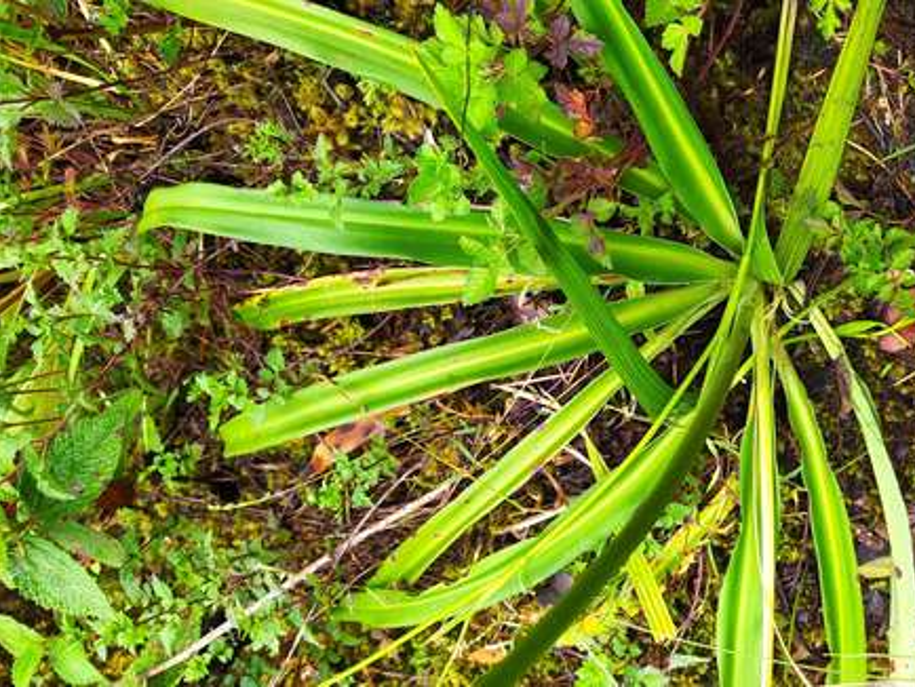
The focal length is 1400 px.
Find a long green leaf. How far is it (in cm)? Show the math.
Position in the image: (397, 230)
Opposite edges: (148, 205), (730, 268)
Apparent size = √((730 − 148)² + (268 − 205)²) = 585 px
Real size ≈ 34.0 cm
Depth = focal length × real size ÷ apparent size = 1400 × 34.0 ÷ 585 = 81.4 cm
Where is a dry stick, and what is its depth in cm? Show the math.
Position in the image: (302, 578)
Opposite edges: (146, 677), (452, 481)
Apparent size = √((452 − 146)² + (677 − 481)²) = 363 px
Real size ≈ 24.1 cm
Depth = focal length × real size ÷ apparent size = 1400 × 24.1 ÷ 363 = 92.9 cm
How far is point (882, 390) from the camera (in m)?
0.883
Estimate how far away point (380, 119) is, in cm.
91.9
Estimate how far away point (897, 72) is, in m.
0.853
